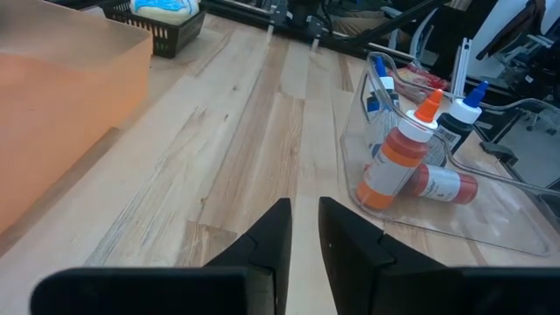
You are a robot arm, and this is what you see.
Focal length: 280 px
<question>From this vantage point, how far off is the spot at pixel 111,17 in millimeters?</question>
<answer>390 mm</answer>
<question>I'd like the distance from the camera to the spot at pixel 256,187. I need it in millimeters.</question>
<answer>269 mm</answer>
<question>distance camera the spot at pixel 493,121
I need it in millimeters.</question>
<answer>719 mm</answer>
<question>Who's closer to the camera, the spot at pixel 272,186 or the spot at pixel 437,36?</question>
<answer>the spot at pixel 272,186</answer>
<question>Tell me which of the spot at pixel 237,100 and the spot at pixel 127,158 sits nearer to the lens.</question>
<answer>the spot at pixel 127,158</answer>
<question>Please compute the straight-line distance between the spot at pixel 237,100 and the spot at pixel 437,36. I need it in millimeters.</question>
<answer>565 mm</answer>
